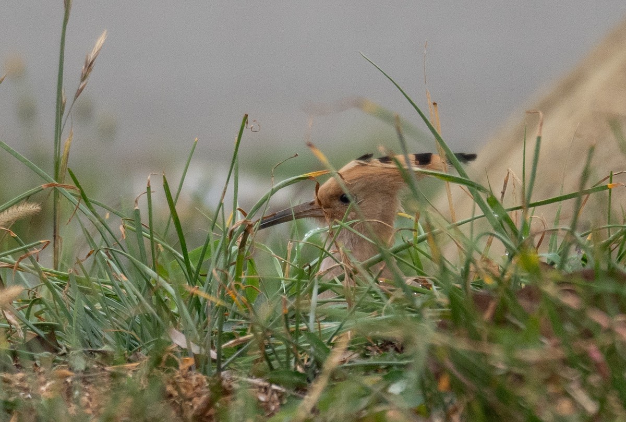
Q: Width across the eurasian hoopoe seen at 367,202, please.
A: 7.5 centimeters
